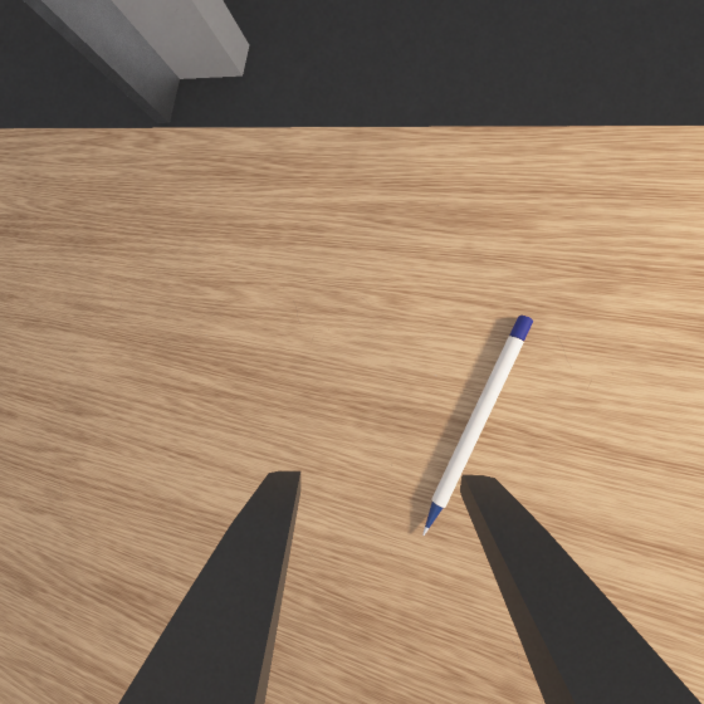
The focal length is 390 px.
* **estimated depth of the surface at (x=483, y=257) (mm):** 256
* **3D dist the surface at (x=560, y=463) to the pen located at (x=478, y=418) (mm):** 54
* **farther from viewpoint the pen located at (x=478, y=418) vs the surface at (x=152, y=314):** surface at (x=152, y=314)
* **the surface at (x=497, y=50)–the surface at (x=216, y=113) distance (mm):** 897
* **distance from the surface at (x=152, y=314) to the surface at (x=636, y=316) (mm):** 347
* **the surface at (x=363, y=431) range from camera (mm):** 263
